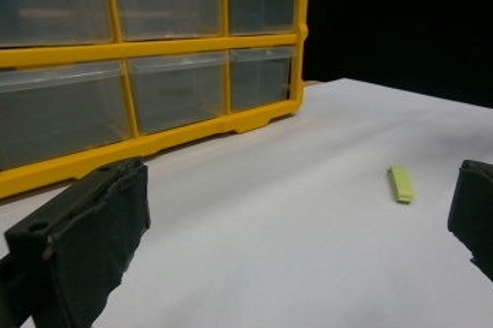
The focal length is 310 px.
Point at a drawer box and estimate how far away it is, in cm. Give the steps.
Position in the image: (48, 112)
Endpoints: (42, 70), (54, 157)
Size in the image = √((54 - 42)² + (157 - 70)²) = 88 px
Real size ≈ 7.8 cm
Distance from the camera = focal length · real size / size in the image = 310 · 7.8 / 88 = 27.5 cm
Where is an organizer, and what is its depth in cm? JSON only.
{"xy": [119, 72], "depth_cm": 28.4}
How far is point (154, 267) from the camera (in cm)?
19.9
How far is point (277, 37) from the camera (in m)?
0.407
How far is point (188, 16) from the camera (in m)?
0.323
